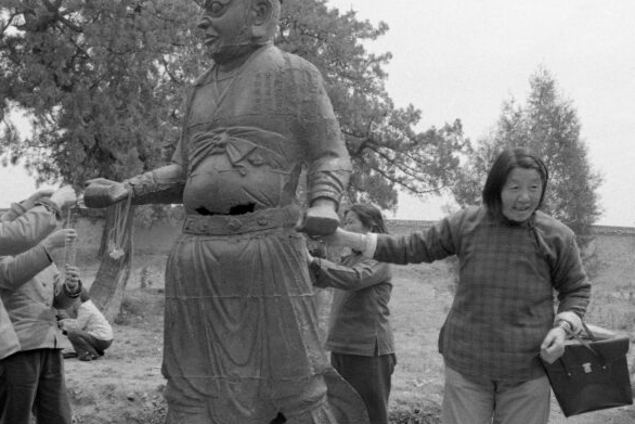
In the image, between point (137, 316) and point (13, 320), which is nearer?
point (13, 320)

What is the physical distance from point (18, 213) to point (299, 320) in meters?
1.43

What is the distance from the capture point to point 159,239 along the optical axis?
21.6 meters

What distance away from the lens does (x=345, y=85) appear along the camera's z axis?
12235 mm

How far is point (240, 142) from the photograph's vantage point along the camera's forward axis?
123 inches

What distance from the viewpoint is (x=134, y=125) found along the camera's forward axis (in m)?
10.9

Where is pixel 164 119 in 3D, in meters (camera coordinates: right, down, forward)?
(-2.60, -1.55, 11.37)

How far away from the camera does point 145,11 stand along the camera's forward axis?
10.4 metres

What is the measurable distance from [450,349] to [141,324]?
9552 mm

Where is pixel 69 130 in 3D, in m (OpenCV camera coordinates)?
(-4.03, -1.32, 10.81)

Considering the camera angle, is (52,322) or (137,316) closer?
(52,322)

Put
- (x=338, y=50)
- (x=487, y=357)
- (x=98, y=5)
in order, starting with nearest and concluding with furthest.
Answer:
(x=487, y=357) < (x=98, y=5) < (x=338, y=50)

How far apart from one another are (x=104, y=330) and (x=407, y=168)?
9.14 metres

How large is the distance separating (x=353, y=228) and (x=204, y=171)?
1212 mm

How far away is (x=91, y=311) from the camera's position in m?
4.16

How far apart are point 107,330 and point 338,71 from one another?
349 inches

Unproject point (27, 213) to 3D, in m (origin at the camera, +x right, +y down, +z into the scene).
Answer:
(-1.22, 0.00, 2.76)

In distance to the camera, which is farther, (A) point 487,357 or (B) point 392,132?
(B) point 392,132

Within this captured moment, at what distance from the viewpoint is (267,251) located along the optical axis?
10.1 ft

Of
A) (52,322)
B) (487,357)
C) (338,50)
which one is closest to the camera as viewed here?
(487,357)

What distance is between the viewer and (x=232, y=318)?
310cm

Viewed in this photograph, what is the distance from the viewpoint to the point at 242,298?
3081 mm

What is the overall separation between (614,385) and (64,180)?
10333 millimetres
